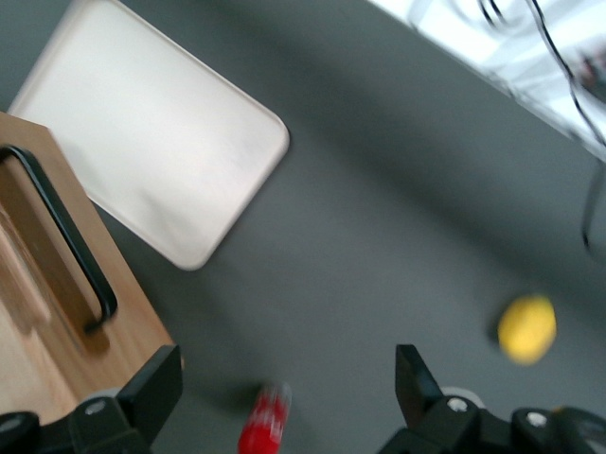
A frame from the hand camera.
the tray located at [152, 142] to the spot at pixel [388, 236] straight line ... 38.9 cm.
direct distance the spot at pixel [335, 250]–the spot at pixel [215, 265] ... 18.8 cm.
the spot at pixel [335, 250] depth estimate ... 54.9 cm.
